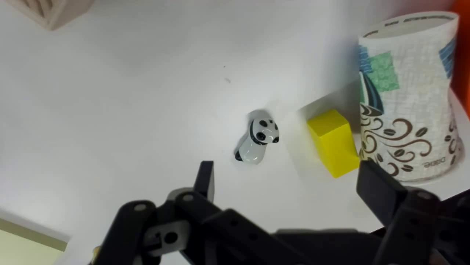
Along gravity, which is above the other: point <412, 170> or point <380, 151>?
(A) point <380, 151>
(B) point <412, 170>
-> B
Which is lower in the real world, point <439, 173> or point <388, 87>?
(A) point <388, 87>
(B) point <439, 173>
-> A
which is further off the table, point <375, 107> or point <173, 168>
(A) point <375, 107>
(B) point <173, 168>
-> A
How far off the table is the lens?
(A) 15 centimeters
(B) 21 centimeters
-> B
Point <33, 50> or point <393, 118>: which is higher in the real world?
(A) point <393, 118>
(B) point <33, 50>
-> A
